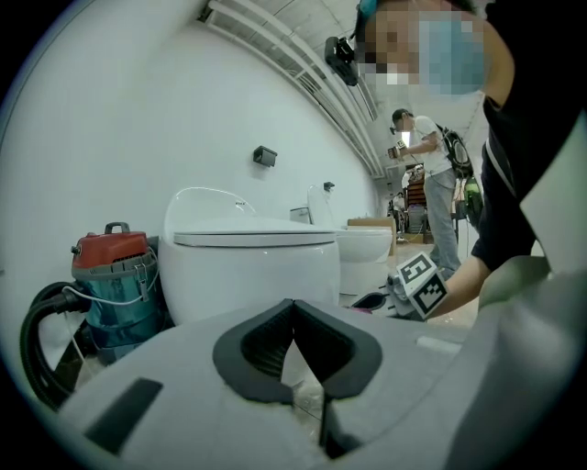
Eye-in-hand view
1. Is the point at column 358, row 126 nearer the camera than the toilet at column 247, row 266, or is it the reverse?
The toilet at column 247, row 266 is nearer the lens.
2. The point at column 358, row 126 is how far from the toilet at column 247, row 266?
It's about 348 centimeters.
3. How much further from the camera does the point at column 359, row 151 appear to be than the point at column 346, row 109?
Around 138 centimeters deeper.
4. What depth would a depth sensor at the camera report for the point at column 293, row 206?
It's roughly 140 centimeters from the lens.
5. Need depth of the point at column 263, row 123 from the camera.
110 centimeters.
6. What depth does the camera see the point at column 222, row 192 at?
Approximately 57 centimeters.
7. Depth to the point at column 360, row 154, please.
Somewhere near 339 centimeters.
